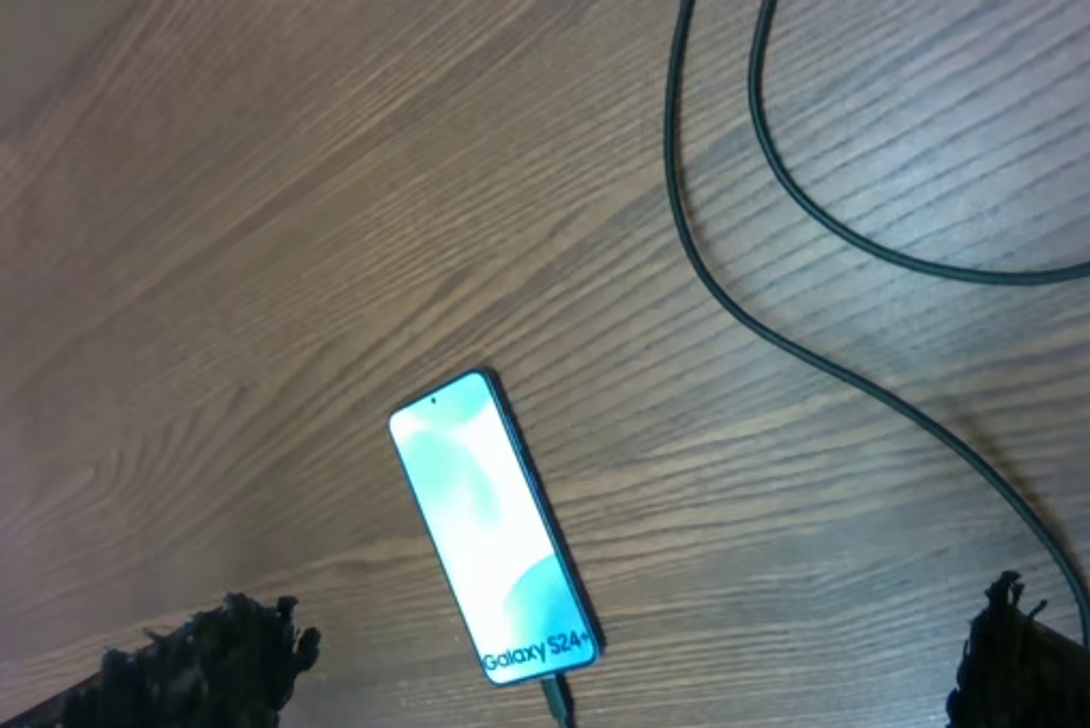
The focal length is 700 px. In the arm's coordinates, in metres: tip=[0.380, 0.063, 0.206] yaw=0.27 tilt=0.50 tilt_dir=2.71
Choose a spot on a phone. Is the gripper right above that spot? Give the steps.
Phone: at (455, 437)
Where the gripper would land: (832, 413)
Gap right in the image ≈ -0.189 m
Gap up in the image ≈ -0.023 m
Image right, in the arm's axes = (cos(yaw), sin(yaw)) = (cos(0.27), sin(0.27)) = (0.964, 0.267)
Image up, in the arm's axes = (-sin(yaw), cos(yaw)) = (-0.267, 0.964)
Move = gap right × image right + gap up × image up = -0.189 × (0.964, 0.267) + (-0.023) × (-0.267, 0.964) = (-0.176, -0.073) m
Target = tip + move = (0.380, 0.063) + (-0.176, -0.073) = (0.204, -0.010) m
Distance to move = √((-0.176)² + (-0.073)²) = 0.191 m
Lined up (within 0.02 m)? 0.191 ≥ 0.02, so no
